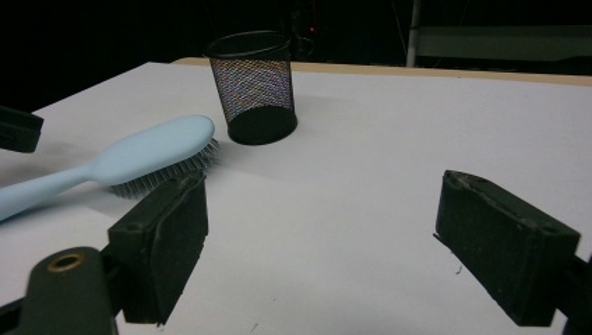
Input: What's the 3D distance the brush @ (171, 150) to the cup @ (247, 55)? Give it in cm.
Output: 10.8 centimeters
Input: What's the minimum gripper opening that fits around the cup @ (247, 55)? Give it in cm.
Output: 7.4 centimeters
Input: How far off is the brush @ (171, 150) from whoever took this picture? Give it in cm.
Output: 26.5 centimeters
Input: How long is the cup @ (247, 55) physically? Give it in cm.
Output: 12.5 centimeters
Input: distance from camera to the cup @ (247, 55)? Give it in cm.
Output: 27.0 centimeters
